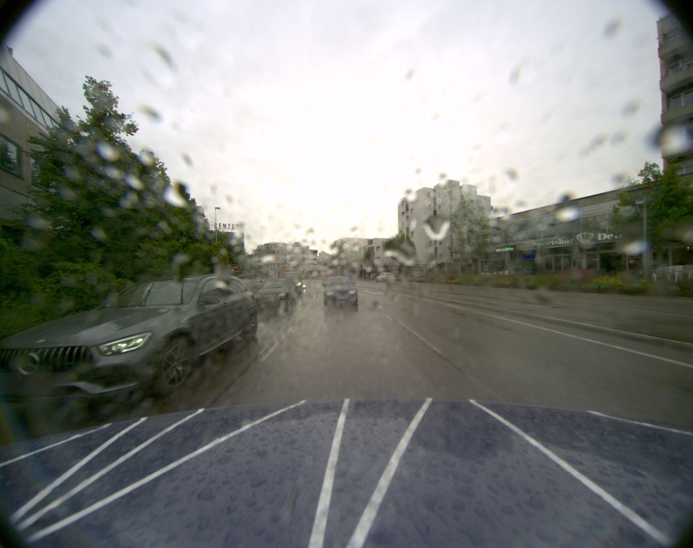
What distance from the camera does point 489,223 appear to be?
30.7 meters

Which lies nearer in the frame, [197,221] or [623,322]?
[623,322]

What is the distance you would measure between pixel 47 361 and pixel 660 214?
2856 centimetres

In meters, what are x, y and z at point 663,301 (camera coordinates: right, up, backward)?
(12.76, -1.01, -9.85)

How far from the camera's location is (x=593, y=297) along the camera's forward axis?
11846mm

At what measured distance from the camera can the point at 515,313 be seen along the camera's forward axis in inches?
343

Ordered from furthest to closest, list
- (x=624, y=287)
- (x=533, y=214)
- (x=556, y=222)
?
(x=533, y=214), (x=556, y=222), (x=624, y=287)

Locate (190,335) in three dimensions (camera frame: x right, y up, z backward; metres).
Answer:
(-2.44, -0.91, -3.78)

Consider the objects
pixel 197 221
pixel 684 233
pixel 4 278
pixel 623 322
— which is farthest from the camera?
pixel 197 221

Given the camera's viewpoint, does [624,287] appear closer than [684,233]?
Yes

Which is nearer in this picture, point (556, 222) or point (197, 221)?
point (556, 222)

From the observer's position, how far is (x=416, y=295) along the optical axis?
1601 centimetres

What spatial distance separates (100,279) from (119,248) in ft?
34.8

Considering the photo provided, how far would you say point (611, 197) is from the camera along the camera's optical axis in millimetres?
21999

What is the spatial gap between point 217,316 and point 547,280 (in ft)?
60.4

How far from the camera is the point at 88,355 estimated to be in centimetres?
265

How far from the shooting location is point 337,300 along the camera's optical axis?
11738mm

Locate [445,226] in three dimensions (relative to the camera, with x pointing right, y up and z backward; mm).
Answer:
(22364, 11540, -55932)

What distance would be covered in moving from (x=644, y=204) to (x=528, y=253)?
1666 centimetres

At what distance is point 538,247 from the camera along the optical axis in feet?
87.7

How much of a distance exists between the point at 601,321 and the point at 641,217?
18.0 metres

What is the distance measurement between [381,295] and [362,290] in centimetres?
499

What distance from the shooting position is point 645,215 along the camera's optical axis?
16.4 metres
